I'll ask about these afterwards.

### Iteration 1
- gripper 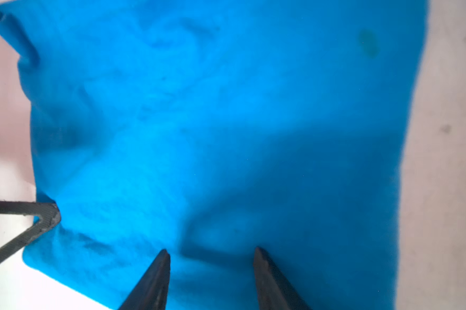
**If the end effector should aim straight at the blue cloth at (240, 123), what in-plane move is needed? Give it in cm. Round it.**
right: 2 cm, up: 6 cm


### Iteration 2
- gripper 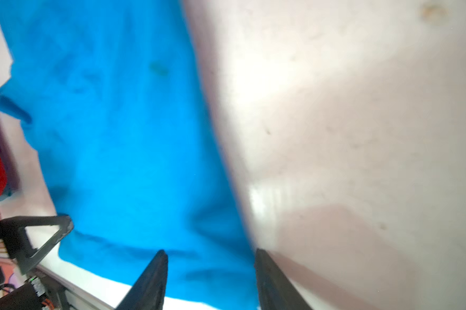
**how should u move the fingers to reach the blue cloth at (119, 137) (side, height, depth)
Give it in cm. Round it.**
left: 6 cm, up: 5 cm, forward: 4 cm


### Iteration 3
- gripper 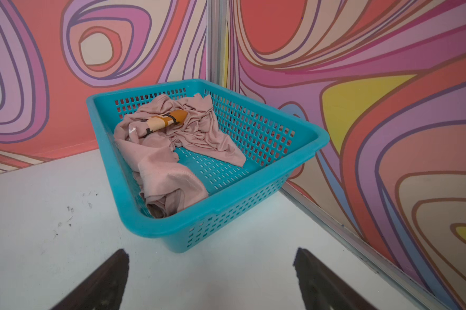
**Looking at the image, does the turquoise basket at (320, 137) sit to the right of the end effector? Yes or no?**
yes

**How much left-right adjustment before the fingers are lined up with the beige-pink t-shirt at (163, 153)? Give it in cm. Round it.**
left: 6 cm

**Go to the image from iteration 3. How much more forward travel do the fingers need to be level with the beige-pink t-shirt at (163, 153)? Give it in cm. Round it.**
14 cm

